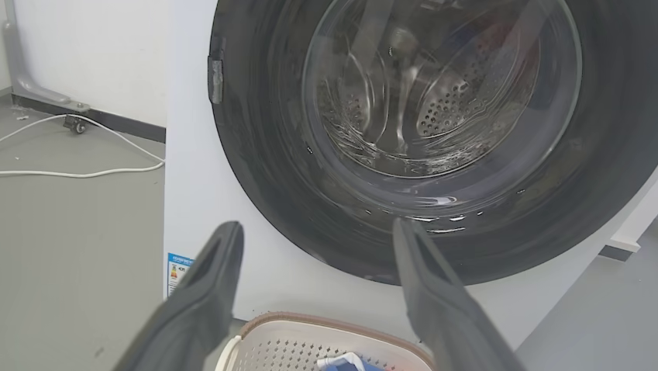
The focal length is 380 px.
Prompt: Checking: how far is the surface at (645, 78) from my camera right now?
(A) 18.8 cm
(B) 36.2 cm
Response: (B) 36.2 cm

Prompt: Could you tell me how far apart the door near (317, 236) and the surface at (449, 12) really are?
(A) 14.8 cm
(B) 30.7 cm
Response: (B) 30.7 cm

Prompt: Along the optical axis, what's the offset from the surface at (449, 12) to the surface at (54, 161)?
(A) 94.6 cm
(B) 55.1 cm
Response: (B) 55.1 cm

